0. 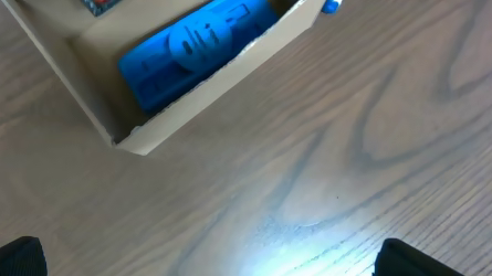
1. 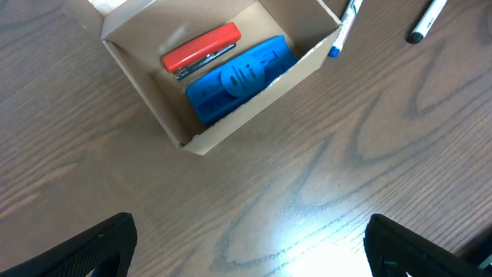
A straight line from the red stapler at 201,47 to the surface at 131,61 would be eight centimetres long.
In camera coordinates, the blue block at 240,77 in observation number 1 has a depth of thirty centimetres.
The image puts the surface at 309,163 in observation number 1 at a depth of thirty-one centimetres.
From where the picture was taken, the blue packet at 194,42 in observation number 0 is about thirty centimetres away.
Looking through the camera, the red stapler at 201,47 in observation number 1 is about thirty centimetres away.
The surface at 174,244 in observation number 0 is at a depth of thirty-one centimetres.
